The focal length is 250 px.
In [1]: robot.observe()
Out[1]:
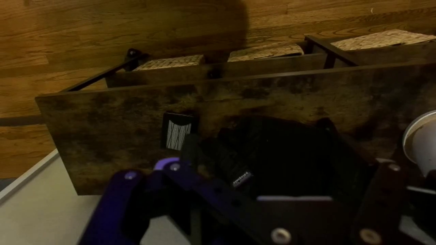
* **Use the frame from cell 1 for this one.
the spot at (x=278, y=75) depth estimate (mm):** 613
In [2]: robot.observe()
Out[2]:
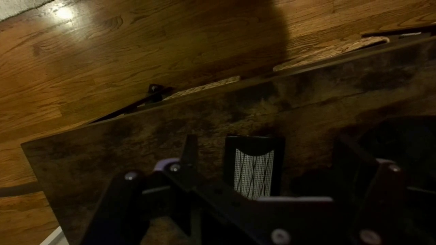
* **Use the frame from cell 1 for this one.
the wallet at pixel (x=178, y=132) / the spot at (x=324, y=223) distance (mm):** 606
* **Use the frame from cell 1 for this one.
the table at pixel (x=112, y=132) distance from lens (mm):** 726
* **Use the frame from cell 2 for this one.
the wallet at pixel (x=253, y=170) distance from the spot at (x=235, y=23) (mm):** 852
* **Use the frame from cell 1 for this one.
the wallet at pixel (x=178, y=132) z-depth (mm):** 672
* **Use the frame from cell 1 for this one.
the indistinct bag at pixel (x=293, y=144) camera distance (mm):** 570
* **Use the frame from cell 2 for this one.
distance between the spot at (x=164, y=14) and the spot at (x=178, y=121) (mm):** 854
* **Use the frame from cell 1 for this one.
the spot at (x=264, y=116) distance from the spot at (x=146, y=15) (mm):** 1003
